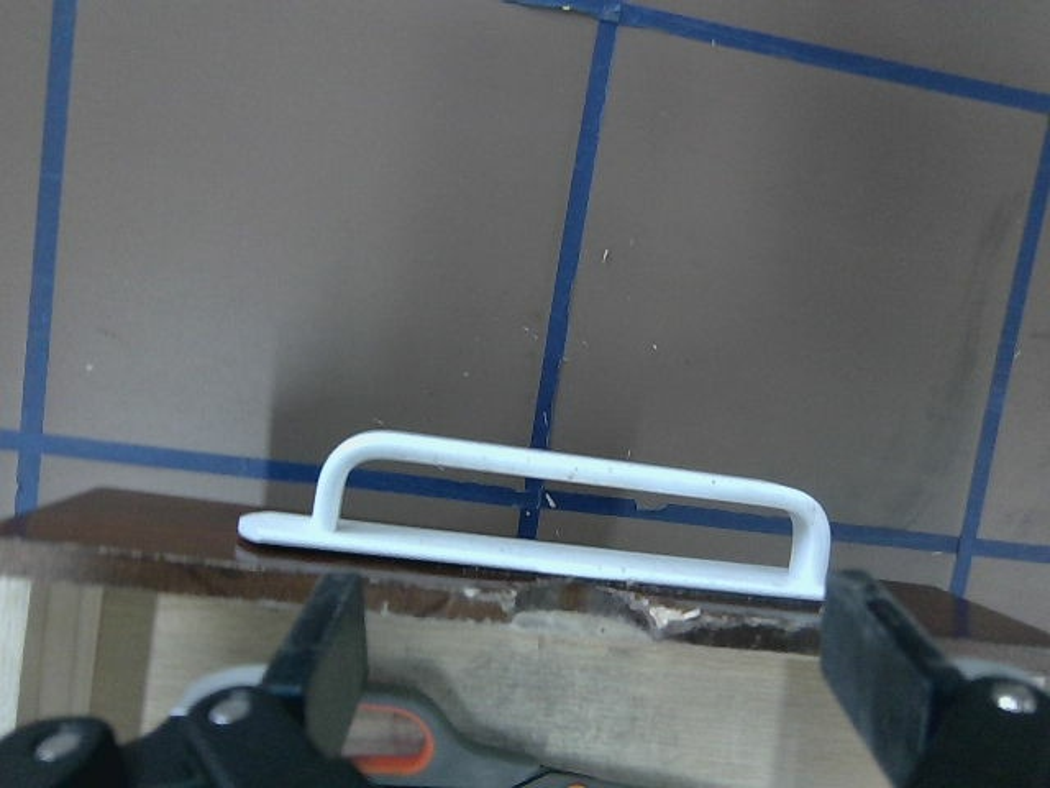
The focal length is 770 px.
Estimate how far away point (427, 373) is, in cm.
37.9
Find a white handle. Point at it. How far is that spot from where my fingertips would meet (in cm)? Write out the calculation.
Where the fingertips would meet: at (592, 578), depth ≈ 15.9 cm
White handle: at (799, 581), depth ≈ 24.9 cm
Ahead = object depth − fingertip depth = 24.9 − 15.9 = 9.0 cm
Right of the fingertips ≈ 7.4 cm
Down from the fingertips ≈ 2.3 cm
Straight-line distance = √(ahead² + right² + down²) = √(9.0² + 7.4² + 2.3²) = 11.9 cm
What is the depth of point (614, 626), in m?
0.24
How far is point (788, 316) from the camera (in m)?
0.40
